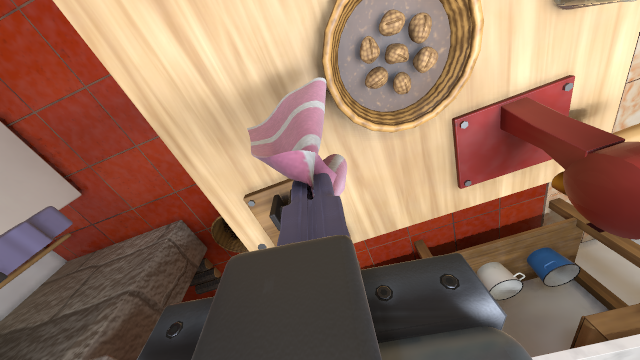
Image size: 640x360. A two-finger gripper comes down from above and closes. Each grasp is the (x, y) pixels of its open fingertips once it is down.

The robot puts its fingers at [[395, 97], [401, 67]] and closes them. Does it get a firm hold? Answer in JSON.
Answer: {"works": true}

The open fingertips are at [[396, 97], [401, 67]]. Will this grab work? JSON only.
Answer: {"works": true}

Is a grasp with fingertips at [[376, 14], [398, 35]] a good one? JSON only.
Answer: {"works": true}

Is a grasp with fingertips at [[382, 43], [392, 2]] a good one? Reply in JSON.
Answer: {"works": true}

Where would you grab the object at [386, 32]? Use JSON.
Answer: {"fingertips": [[377, 12], [400, 34]]}

